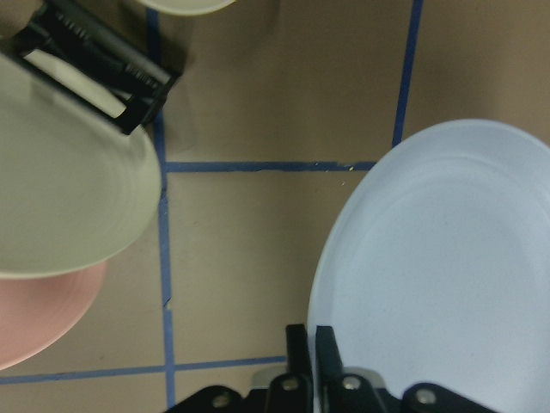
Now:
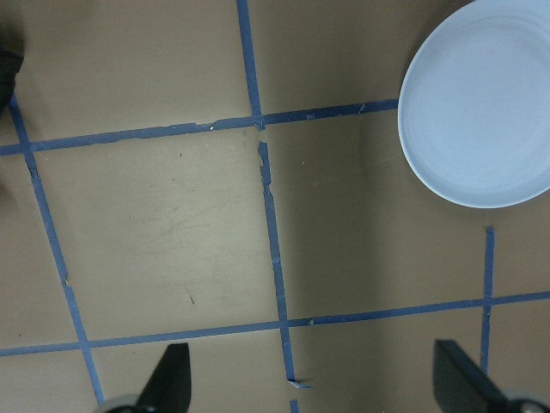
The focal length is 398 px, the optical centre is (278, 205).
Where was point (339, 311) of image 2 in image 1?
hidden
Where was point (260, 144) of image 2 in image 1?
hidden
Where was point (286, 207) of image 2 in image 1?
hidden
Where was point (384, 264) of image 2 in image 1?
hidden
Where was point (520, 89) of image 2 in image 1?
out of view
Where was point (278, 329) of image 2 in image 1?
hidden
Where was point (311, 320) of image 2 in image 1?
hidden
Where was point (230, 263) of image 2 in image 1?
hidden
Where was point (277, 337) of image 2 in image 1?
hidden
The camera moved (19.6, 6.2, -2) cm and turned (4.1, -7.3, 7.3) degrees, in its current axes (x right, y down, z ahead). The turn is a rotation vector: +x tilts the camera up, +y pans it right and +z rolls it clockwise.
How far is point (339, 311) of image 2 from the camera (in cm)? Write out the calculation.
Same point in image 1: hidden, so can't triangulate
Depth by eye ≈ 47.6 cm
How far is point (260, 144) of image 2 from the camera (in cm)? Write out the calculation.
Same point in image 1: hidden, so can't triangulate
Depth by eye ≈ 41.2 cm
